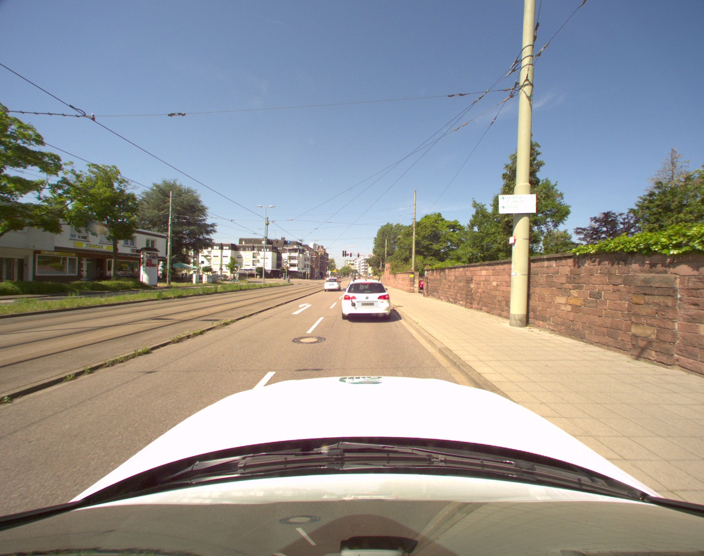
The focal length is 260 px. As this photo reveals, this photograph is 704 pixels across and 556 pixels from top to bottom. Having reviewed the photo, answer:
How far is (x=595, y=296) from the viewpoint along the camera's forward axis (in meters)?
5.42

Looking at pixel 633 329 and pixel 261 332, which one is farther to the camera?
pixel 261 332

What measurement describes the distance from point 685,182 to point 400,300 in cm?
1202

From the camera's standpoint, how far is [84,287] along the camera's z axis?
20595 mm

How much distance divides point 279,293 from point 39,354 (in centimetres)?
1905

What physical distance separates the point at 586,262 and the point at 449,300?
8.89 meters

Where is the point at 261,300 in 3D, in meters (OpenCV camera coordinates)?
(-6.04, 1.49, 16.63)

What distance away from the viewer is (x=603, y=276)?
5.22 meters

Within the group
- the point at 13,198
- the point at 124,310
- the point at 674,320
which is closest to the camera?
the point at 674,320

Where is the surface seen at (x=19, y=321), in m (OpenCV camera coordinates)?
(-10.54, 1.39, 8.24)

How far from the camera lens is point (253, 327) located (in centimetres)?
812

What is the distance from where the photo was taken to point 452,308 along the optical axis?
37.5 feet

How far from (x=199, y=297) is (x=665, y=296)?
793 inches

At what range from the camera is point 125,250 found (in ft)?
106

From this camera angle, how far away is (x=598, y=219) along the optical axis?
48.9m

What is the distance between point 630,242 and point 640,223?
74.7 feet

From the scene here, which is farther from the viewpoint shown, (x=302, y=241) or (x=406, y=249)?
(x=406, y=249)

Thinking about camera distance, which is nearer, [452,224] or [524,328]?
[524,328]

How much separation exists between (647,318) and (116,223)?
30.6 m

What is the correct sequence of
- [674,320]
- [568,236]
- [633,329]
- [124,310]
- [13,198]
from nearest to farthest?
[674,320]
[633,329]
[124,310]
[13,198]
[568,236]

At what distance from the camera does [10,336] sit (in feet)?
20.7

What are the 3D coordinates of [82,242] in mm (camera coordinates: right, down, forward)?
(-28336, -3438, 27242)

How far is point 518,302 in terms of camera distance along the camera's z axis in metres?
8.05
